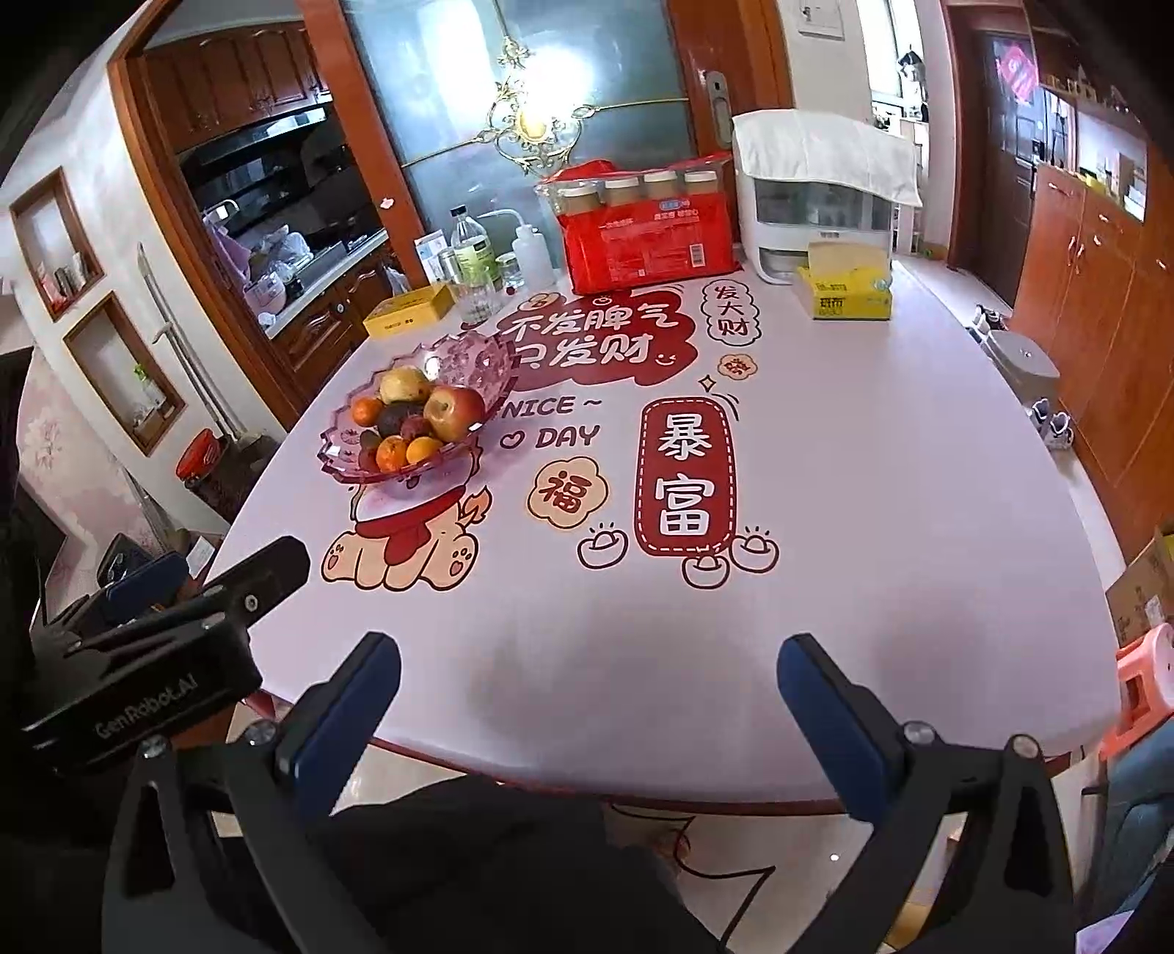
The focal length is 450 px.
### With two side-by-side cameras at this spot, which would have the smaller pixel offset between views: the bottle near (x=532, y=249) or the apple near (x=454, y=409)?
The bottle.

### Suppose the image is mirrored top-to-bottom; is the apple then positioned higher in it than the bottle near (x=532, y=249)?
Yes.

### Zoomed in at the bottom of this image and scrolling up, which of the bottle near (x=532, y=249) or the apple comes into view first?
The apple.

